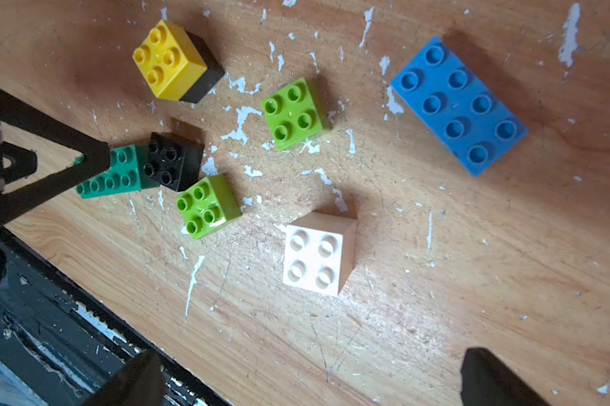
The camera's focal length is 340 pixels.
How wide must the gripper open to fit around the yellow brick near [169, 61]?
3.5 centimeters.
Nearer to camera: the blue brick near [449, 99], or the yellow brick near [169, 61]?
The blue brick.
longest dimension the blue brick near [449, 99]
6.3 centimeters.
